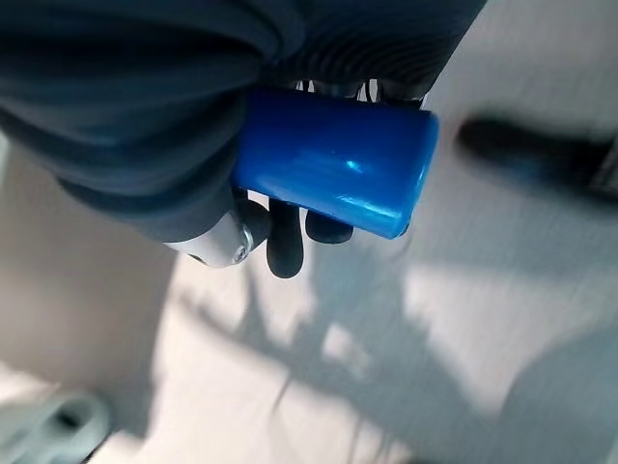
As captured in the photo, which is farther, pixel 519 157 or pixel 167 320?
pixel 167 320

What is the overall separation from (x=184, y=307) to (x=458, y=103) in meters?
0.51

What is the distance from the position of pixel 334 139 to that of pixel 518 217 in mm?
437

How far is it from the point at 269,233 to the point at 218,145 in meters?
0.07

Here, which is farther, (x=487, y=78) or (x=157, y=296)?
(x=157, y=296)

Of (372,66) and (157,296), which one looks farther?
(157,296)

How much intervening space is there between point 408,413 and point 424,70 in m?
0.46

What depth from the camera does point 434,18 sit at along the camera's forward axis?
0.07 meters

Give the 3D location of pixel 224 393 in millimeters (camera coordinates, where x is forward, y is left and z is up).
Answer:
(483, 110, -233)

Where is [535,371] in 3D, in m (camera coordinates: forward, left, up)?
(0.399, -0.317, -0.165)

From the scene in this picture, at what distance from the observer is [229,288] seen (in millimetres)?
486

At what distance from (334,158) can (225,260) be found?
0.05 m

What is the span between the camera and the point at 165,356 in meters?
0.51

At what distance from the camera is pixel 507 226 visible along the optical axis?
41.4 cm

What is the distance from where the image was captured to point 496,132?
42.1 cm

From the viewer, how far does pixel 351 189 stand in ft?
0.27

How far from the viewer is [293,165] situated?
0.09m

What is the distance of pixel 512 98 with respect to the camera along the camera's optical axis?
1.372 ft

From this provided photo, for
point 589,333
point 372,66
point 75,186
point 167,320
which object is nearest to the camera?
point 75,186

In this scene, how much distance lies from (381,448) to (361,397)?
0.07 meters

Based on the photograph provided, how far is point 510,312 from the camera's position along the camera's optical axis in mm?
408

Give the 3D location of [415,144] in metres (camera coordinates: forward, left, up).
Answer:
(0.081, -0.032, 0.027)

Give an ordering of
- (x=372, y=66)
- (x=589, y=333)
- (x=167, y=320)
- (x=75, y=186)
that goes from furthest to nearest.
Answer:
(x=167, y=320) → (x=589, y=333) → (x=372, y=66) → (x=75, y=186)
